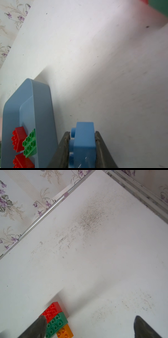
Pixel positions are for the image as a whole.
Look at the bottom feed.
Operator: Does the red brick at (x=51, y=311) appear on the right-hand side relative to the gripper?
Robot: No.
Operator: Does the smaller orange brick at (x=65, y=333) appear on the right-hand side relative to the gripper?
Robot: No.
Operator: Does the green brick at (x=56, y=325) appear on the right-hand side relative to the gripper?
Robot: No.
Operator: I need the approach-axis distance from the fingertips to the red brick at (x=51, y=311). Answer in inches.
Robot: Roughly 5.4 in ahead of the tips.
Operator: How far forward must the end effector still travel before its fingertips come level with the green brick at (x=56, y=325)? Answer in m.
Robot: 0.112 m in the pointing direction.
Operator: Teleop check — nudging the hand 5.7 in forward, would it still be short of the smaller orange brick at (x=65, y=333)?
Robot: No.
